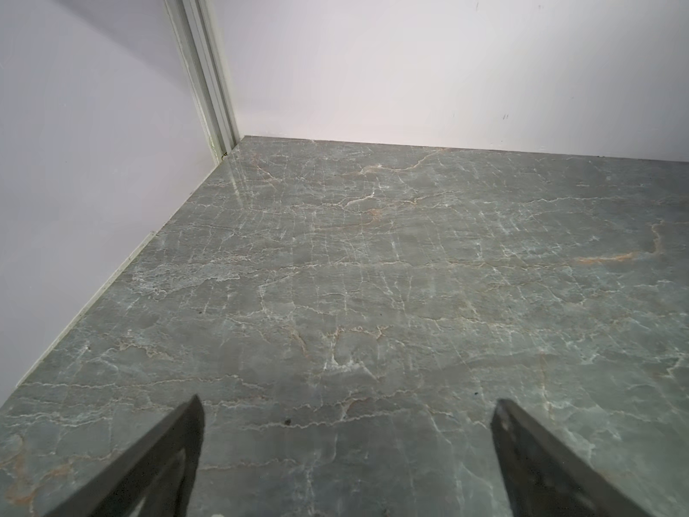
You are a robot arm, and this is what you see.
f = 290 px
closest between the surface at (156,57) and the surface at (44,297): the surface at (44,297)
range to the surface at (136,493): 6.7 centimetres
proximity winner the surface at (432,155) vs the surface at (239,290): the surface at (239,290)
depth at the surface at (41,241): 23.7 centimetres
